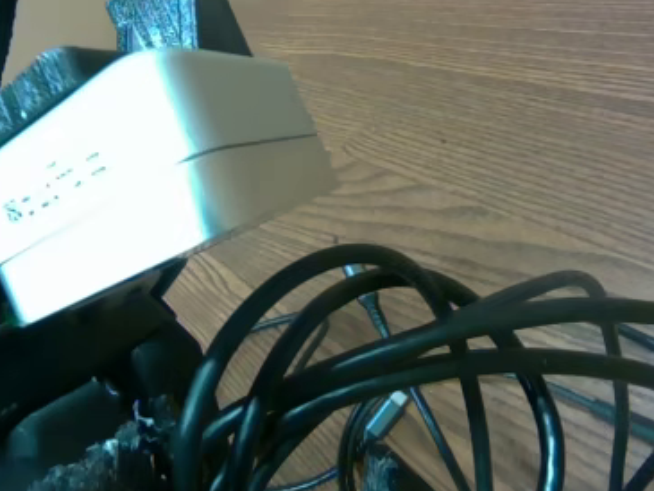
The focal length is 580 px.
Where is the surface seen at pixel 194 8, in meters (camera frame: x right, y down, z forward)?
(-0.023, -0.041, 0.098)

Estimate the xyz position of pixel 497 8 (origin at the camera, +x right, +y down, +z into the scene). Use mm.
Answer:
(123, -174, 447)

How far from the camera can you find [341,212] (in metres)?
0.424

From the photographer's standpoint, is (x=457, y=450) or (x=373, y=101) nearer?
(x=457, y=450)

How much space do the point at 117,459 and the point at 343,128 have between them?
1.352ft

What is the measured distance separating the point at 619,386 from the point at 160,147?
270mm

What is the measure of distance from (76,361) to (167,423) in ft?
0.075

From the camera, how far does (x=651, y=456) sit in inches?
10.05

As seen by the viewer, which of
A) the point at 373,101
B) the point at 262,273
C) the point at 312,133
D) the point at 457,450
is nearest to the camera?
the point at 312,133

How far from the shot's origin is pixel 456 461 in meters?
0.296

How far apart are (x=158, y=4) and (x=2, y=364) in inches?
2.72

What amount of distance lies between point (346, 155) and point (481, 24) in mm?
136

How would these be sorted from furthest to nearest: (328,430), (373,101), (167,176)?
(373,101)
(328,430)
(167,176)

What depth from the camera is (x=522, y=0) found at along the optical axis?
1.435 ft

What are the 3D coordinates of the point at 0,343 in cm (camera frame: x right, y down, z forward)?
(-5.8, 1.7, 9.7)

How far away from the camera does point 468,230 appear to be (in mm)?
362

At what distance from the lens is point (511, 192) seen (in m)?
0.361

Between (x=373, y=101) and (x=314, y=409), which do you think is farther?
(x=373, y=101)

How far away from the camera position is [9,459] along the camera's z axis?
89mm

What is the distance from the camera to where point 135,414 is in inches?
4.43

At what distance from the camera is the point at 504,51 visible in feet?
1.382

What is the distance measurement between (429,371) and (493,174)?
0.936 ft

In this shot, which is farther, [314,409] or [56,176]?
[314,409]
